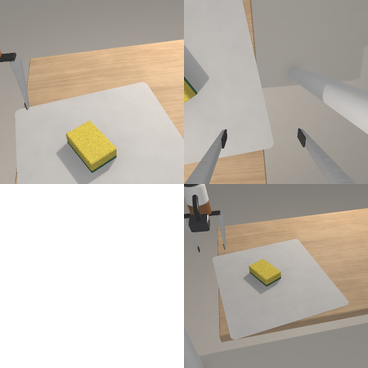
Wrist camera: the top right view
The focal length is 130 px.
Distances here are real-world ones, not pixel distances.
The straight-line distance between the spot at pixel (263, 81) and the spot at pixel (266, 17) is 16 inches.
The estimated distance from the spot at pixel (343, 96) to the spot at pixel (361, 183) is 56 inches.
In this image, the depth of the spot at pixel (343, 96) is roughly 15 inches.
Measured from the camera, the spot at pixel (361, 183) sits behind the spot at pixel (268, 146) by 44 inches.
